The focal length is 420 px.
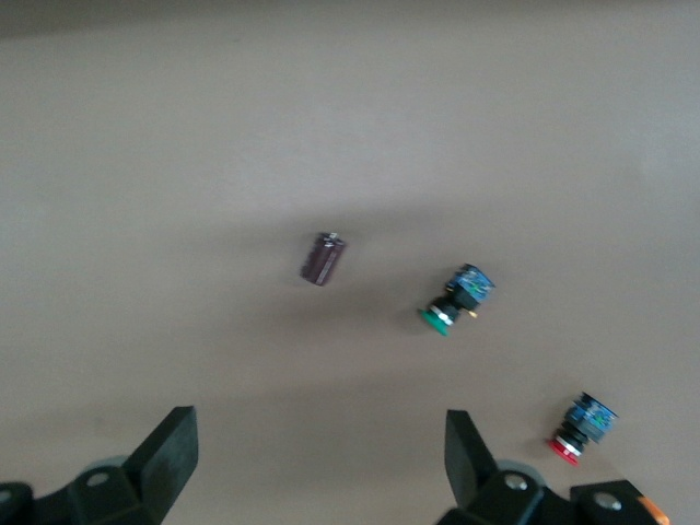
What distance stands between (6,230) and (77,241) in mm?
73

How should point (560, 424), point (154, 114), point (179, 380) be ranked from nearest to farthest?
1. point (154, 114)
2. point (179, 380)
3. point (560, 424)

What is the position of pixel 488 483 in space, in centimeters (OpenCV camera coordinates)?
(3.4, 5.5, 10.6)

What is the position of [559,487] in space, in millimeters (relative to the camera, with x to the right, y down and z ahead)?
(258, 279, 524)

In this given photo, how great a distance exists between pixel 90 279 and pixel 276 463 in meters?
0.296

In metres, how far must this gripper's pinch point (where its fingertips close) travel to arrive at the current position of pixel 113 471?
0.076

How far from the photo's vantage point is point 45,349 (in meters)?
0.465

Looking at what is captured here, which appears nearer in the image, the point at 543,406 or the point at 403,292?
the point at 403,292

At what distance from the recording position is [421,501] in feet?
1.699

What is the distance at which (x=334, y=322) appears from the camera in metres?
0.475

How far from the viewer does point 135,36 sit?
1.369 ft

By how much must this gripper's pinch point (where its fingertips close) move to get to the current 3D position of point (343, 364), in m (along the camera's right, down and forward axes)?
(0.001, 0.055, 0.320)

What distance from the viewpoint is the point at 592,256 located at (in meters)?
0.475

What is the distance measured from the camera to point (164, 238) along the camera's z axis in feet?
1.481

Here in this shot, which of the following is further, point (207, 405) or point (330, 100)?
point (207, 405)

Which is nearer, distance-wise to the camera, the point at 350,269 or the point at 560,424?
the point at 350,269

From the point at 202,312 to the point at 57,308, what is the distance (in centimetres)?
15.8

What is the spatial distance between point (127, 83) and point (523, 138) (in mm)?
414

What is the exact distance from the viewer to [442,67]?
435 millimetres

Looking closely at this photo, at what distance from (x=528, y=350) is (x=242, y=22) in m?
0.471

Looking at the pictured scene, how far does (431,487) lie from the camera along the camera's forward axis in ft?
1.690

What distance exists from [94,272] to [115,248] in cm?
3.6

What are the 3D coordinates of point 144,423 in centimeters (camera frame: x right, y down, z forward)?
(-24.0, 18.4, 48.4)

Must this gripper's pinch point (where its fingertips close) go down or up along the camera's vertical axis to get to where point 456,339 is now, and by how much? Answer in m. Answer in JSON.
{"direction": "down", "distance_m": 0.027}

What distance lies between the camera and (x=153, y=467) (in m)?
0.116

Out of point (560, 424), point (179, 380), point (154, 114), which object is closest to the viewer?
point (154, 114)

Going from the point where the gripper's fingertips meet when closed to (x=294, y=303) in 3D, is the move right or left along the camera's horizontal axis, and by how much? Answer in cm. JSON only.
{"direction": "left", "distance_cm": 5.3}
